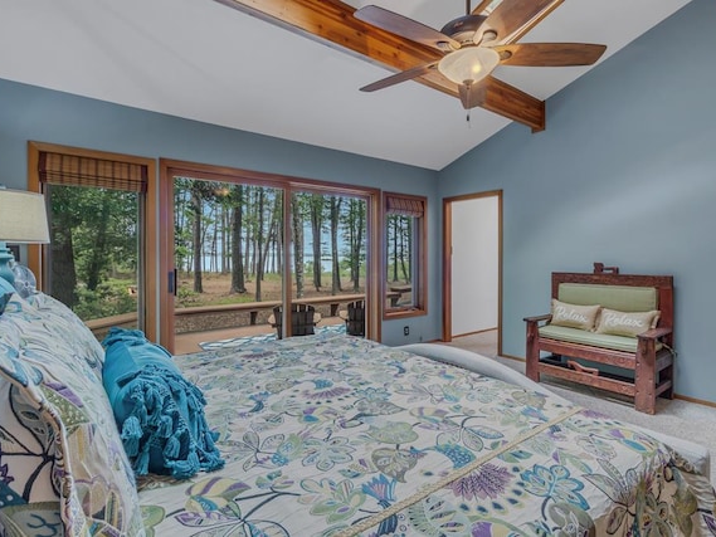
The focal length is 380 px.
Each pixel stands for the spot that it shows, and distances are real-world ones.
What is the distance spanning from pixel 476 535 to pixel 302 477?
0.44m

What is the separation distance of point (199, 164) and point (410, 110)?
2159 mm

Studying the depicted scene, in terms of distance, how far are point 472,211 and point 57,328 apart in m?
5.86

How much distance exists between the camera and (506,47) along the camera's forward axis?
2.05 m

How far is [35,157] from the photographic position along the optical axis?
9.03 ft

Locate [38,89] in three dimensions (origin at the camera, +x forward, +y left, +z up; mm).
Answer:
(2743, 2281, 1276)

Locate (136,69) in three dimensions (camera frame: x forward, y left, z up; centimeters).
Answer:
(279, 162, 145)

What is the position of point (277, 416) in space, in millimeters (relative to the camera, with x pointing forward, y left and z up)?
(1350, 285, -527)

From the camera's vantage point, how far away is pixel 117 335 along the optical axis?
59.7 inches

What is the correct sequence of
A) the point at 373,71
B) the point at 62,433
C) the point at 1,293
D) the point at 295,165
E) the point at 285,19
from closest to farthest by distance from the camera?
1. the point at 62,433
2. the point at 1,293
3. the point at 285,19
4. the point at 373,71
5. the point at 295,165

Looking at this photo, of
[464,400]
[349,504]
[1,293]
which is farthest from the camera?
[464,400]

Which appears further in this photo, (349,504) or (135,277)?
(135,277)

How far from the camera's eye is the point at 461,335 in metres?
5.91

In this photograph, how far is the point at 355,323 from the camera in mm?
4872

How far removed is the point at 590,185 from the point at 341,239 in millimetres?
2772

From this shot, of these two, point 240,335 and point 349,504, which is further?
point 240,335

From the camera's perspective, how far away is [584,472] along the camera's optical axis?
983 mm

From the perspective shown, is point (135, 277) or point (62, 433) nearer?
point (62, 433)

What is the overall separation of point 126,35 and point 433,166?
375 centimetres

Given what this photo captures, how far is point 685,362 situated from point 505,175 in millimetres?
2602

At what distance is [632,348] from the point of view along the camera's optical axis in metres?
3.10

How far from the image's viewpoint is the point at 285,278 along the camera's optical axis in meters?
4.12

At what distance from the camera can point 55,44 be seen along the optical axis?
248 cm
